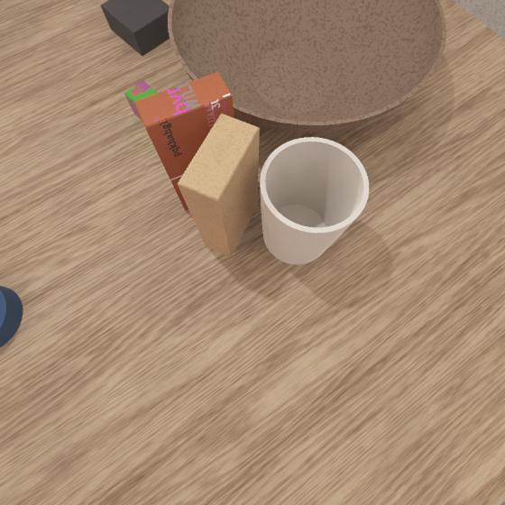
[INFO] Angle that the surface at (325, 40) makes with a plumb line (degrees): 59
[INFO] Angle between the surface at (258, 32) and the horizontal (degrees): 33
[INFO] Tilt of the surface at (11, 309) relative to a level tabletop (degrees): 90
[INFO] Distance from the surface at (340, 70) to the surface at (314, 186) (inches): 7.0
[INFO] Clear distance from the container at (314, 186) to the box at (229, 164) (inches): 0.3
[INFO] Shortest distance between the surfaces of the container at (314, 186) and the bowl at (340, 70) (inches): 1.0
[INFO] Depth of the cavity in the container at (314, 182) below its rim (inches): 3.4
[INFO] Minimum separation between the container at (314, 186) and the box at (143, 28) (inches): 9.9
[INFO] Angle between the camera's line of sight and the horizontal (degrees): 72
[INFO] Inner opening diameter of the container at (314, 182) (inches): 2.6
